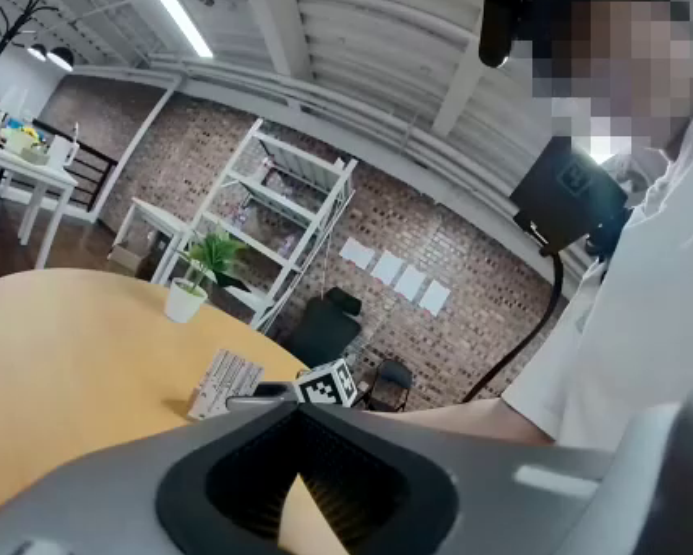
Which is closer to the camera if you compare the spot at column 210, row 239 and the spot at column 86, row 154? The spot at column 210, row 239
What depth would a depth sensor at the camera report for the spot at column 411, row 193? 2.56 meters
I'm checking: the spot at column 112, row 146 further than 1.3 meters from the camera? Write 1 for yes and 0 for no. 1
